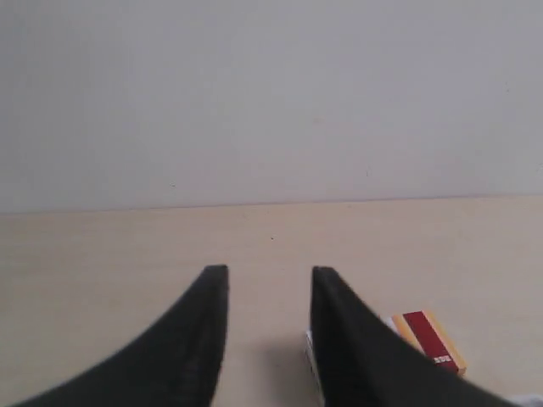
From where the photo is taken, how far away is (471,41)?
465mm

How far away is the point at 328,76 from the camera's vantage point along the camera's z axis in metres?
0.464

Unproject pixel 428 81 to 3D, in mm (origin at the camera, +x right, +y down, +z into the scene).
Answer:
(184, -119, 486)

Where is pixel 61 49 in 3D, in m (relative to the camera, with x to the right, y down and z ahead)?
(-0.200, -0.130, 0.405)

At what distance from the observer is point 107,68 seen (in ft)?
1.384

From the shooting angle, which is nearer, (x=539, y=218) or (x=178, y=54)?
(x=178, y=54)

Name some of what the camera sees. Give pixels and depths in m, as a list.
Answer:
- medicine box (429,337): 0.367 m

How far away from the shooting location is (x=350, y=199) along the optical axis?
0.588 meters

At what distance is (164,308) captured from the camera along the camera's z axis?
41.6 cm

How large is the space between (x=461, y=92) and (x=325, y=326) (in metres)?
0.480

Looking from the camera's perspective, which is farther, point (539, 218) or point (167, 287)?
point (539, 218)

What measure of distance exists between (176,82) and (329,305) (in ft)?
1.278

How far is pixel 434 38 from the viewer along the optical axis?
17.95 inches

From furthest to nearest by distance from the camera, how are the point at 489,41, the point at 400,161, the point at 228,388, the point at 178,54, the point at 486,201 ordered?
the point at 486,201
the point at 400,161
the point at 489,41
the point at 178,54
the point at 228,388

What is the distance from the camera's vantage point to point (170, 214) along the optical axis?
53.8 centimetres

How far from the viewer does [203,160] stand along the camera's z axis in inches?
19.96

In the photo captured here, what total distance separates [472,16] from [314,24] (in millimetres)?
171

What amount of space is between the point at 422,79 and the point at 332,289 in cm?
44.0
